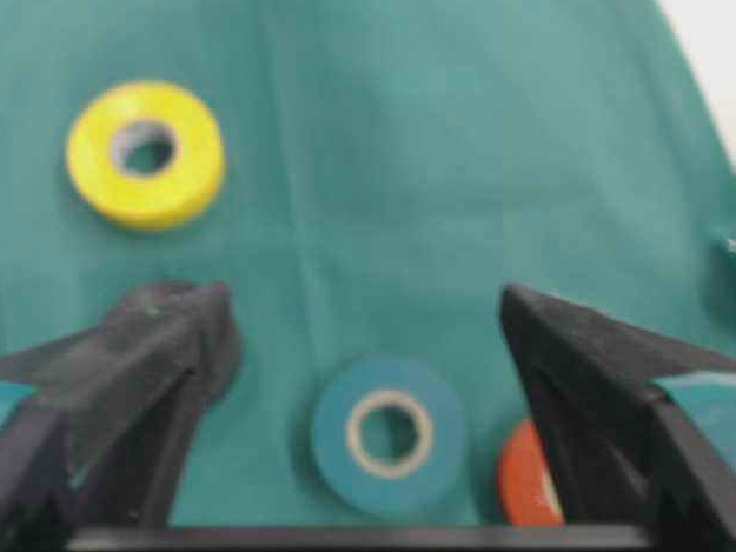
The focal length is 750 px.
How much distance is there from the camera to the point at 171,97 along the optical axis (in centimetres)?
39.3

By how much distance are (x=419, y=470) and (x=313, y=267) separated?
11.4cm

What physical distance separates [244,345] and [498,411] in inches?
5.09

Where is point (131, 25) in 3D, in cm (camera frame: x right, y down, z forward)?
(-13.4, -14.2, 42.8)

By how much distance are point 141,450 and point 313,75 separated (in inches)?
12.75

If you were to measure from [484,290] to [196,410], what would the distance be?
26.4 cm

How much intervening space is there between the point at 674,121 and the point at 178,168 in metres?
0.272

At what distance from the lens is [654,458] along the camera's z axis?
10.2 centimetres

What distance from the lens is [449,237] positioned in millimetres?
397

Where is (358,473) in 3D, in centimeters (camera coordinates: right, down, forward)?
(-0.4, 9.0, 34.3)

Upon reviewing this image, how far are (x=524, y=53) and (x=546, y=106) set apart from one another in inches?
1.42

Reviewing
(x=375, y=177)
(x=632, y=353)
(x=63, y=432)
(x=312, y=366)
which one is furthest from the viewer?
(x=375, y=177)

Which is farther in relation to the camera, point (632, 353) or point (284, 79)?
point (284, 79)

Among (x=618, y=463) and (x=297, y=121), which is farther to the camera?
(x=297, y=121)

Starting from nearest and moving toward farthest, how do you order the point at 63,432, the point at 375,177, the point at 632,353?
1. the point at 63,432
2. the point at 632,353
3. the point at 375,177

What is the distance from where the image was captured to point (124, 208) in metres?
0.372

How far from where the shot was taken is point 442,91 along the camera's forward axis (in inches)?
16.70

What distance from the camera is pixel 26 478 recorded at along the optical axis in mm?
88

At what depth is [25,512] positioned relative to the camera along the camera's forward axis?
3.46 inches

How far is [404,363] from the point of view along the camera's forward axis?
35.9 cm

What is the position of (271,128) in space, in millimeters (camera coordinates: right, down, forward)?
(-52, -80, 411)

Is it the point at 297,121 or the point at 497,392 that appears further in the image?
the point at 297,121

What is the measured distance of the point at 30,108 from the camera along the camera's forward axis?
1.340 ft
